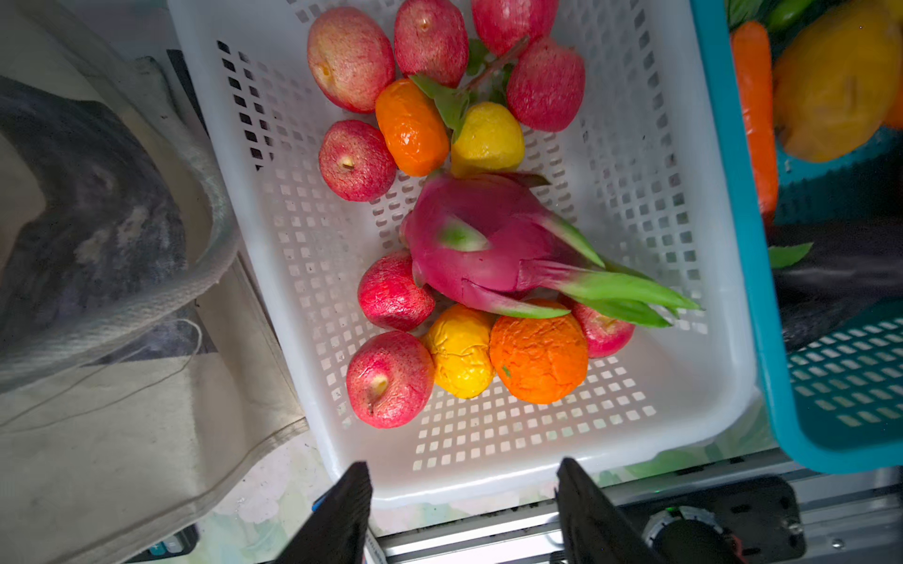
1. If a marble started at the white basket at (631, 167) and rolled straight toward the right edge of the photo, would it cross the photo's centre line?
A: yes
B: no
B
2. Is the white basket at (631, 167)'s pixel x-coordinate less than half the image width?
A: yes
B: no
B
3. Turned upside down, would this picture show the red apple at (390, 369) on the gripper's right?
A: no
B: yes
B
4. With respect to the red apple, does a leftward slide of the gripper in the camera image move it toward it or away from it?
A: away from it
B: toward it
B
